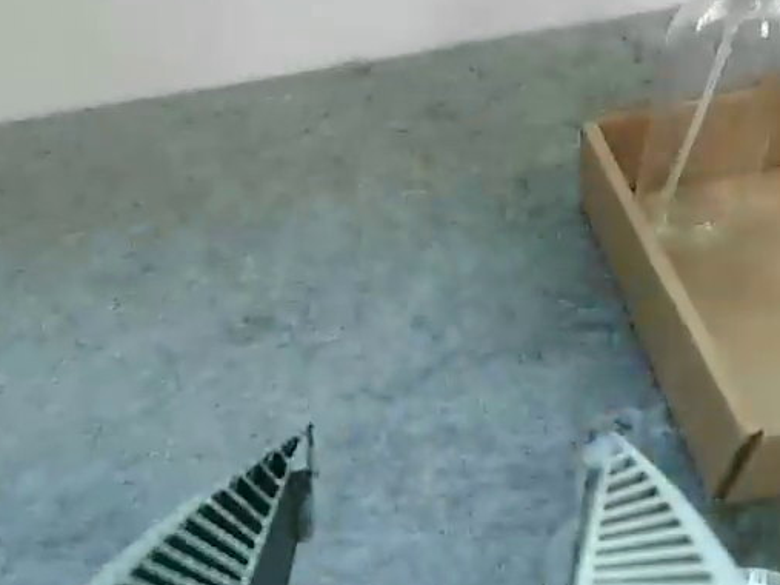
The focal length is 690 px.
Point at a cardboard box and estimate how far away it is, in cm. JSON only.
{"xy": [728, 314], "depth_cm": 25.7}
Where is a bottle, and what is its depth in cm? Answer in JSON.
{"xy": [736, 42], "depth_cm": 22.0}
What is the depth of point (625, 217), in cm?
24.8
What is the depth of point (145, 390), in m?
0.290
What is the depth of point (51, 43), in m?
0.410
